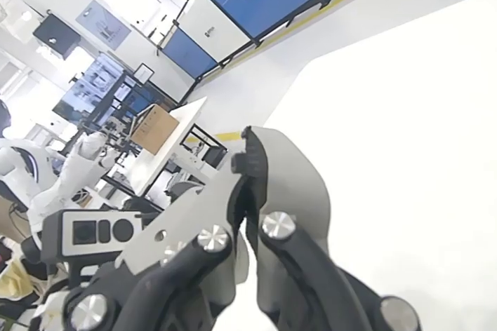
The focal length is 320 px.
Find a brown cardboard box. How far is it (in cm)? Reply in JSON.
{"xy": [155, 125], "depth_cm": 171.6}
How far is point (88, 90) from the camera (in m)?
4.570
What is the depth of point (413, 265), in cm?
25.1
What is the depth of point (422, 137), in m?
0.323
